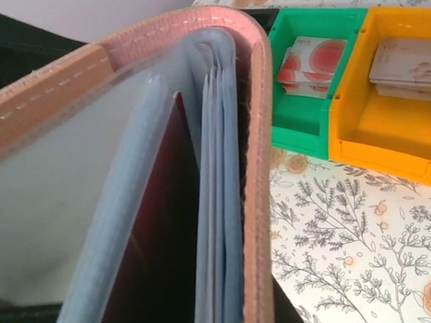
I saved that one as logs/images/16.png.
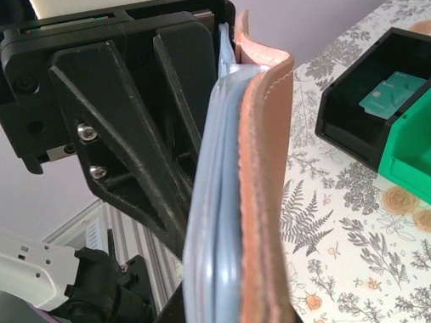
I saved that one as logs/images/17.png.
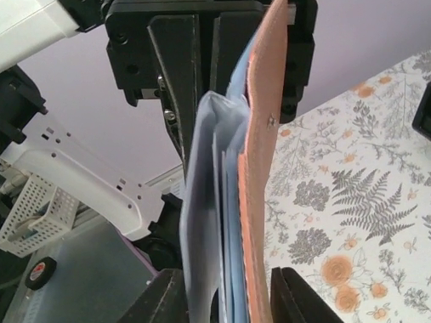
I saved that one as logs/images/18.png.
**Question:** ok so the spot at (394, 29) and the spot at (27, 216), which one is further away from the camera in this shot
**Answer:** The spot at (27, 216)

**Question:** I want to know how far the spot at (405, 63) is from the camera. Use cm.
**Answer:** Around 65.1cm

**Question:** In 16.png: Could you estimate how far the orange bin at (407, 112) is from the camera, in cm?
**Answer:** Around 42.7cm

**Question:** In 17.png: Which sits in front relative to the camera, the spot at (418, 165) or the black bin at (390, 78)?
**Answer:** The spot at (418, 165)

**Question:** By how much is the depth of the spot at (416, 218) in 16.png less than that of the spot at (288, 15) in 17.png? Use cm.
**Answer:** 29.5cm

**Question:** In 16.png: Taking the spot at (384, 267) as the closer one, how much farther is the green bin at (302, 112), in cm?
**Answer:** Around 12.2cm

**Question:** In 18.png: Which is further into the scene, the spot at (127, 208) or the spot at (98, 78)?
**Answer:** The spot at (98, 78)

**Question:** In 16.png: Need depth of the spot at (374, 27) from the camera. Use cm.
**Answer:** Around 41.8cm

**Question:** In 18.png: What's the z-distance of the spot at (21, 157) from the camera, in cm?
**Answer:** Around 40.4cm

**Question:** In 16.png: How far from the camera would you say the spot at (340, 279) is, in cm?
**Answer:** Around 40.0cm

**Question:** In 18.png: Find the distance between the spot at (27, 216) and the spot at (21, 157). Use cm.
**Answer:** Around 74.3cm

